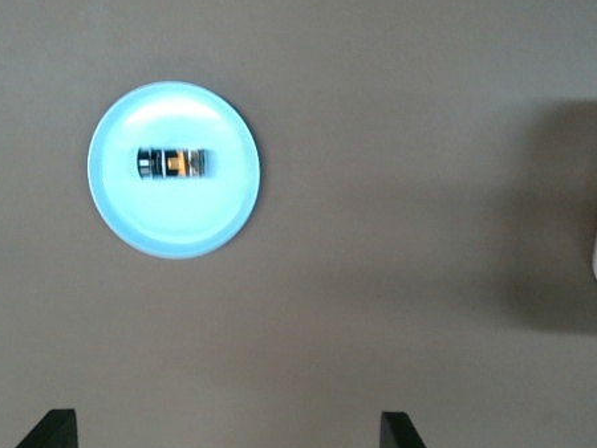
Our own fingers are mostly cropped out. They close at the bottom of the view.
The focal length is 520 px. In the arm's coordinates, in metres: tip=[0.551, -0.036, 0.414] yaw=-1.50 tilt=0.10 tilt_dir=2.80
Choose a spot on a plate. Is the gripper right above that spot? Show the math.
Plate: pixel (175, 224)
Going straight down, the gripper lands at: (267, 234)
Offset right in the image ≈ -0.102 m
Offset up in the image ≈ 0.013 m
Image right, in the arm's axes = (cos(yaw), sin(yaw)) = (cos(-1.50), sin(-1.50)) = (0.071, -0.997)
Image up, in the arm's axes = (-sin(yaw), cos(yaw)) = (0.997, 0.071)
Move = offset right × image right + offset up × image up = -0.102 × (0.071, -0.997) + 0.013 × (0.997, 0.071) = (0.006, 0.103) m
Goal = tip + move = (0.551, -0.036) + (0.006, 0.103) = (0.557, 0.067) m
Length of the move = √(0.006² + 0.103²) = 0.103 m
Lined up (within 0.02 m)? 0.103 ≥ 0.02, so no
